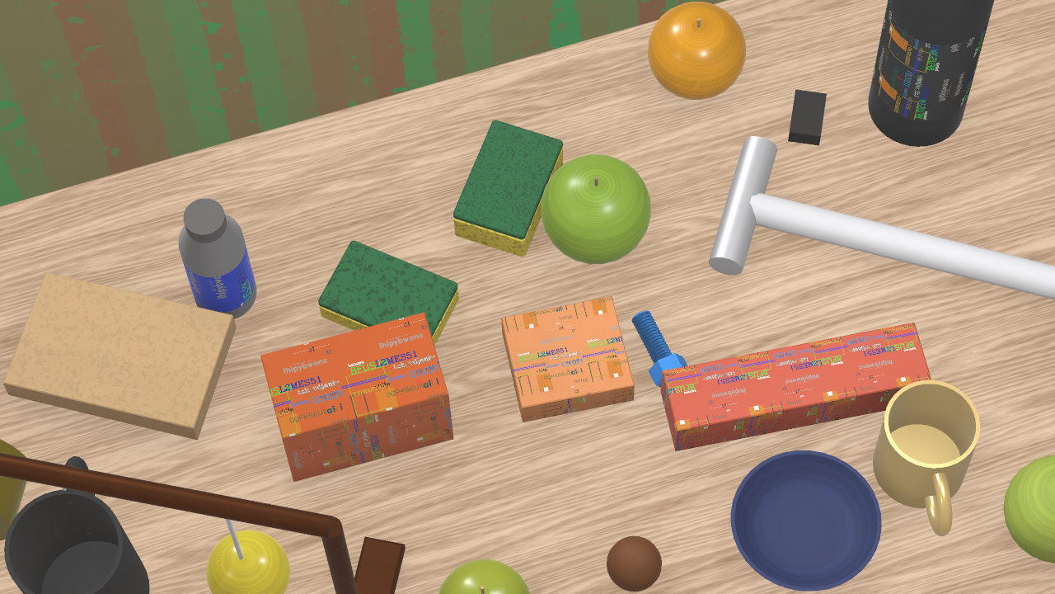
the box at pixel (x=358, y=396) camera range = 1.8 m.
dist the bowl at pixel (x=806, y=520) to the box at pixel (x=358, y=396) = 0.3 m.
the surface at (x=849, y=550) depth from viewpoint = 1.8 m.
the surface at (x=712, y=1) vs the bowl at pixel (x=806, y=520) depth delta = 0.6 m.
